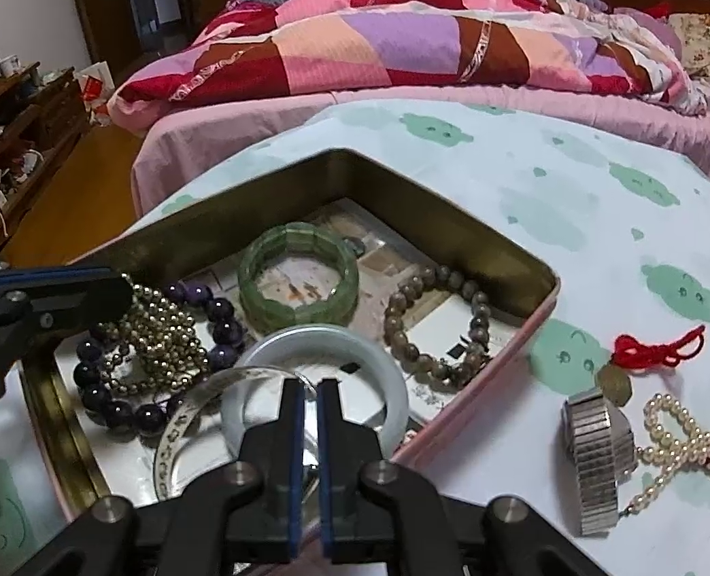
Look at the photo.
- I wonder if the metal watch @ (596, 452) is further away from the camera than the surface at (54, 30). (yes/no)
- no
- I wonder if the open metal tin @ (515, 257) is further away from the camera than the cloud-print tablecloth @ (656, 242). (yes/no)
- no
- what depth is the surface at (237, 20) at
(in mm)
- The depth is 1112 mm.
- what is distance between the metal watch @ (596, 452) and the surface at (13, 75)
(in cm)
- Roughly 213 cm.
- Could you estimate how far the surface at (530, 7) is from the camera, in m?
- 1.01 m or so.
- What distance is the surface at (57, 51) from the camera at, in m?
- Estimated at 1.93 m.
